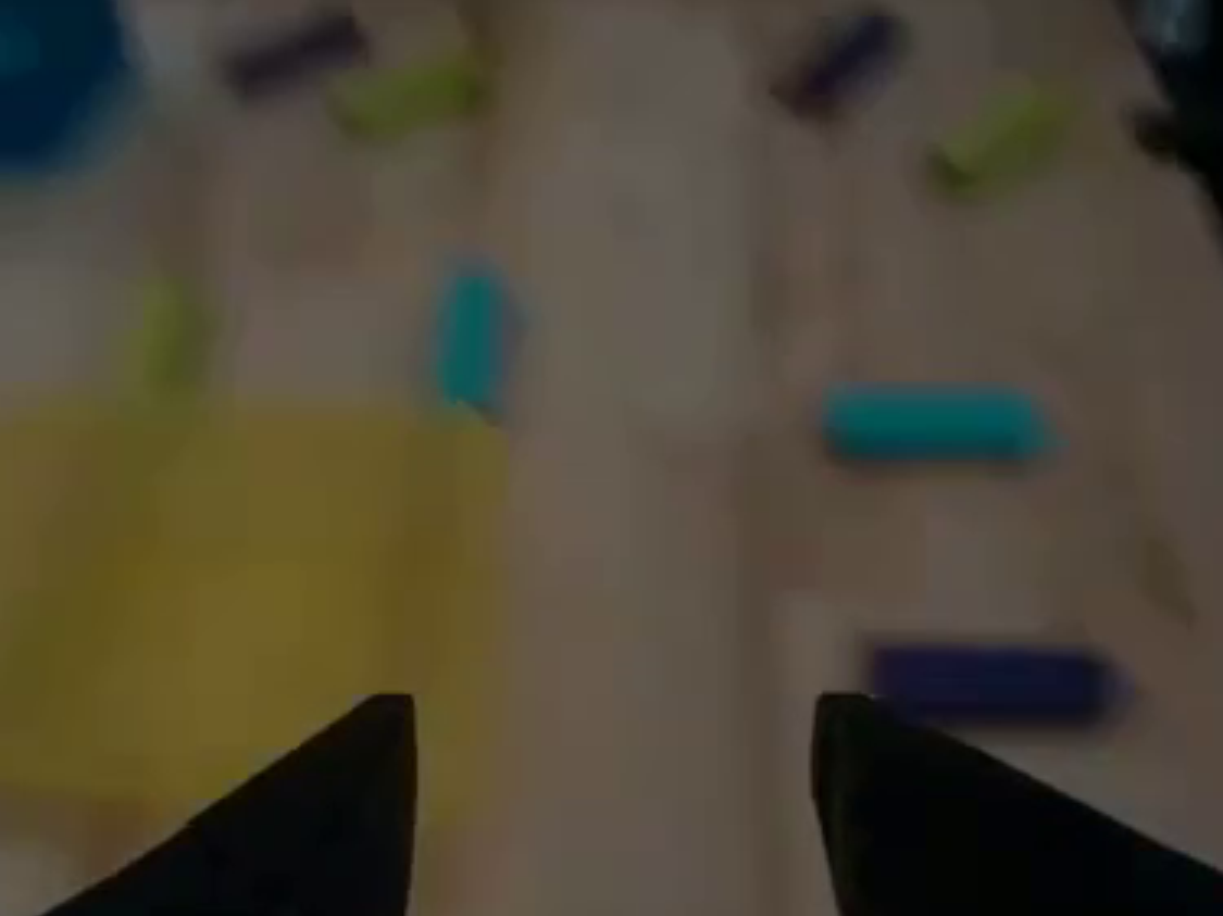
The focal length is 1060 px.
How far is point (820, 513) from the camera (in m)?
0.39
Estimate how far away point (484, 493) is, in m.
0.34
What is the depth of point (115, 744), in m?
0.36
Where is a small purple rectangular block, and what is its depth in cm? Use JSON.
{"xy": [947, 682], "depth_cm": 33.7}
